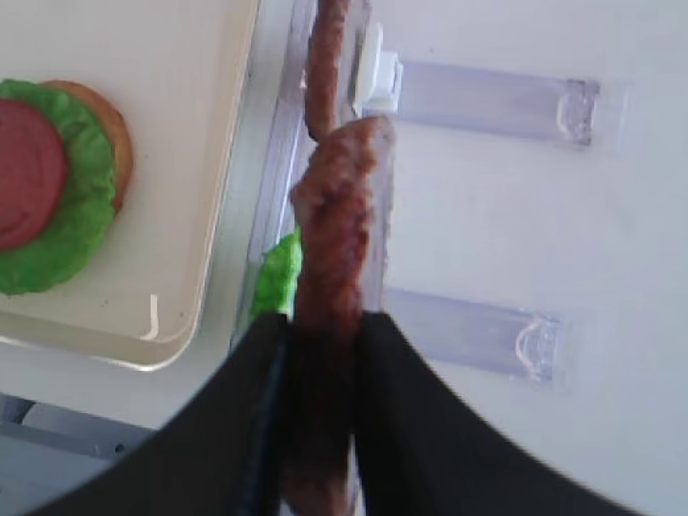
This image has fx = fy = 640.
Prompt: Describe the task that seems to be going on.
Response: A sandwich or burger seems to be being assembled from separate ingredients, with a brown piece held in the gripper.

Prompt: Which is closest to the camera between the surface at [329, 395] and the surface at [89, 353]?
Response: The surface at [329, 395]

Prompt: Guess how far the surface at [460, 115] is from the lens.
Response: 34.3 centimeters

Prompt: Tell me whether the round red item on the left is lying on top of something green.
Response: Yes, the round red item is lying on a green leafy piece.

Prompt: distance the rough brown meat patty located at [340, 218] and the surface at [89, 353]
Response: 28.3 centimeters

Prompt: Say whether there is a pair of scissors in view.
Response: No, there are no scissors in view.

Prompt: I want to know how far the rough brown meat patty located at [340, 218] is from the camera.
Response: 11.0 centimeters

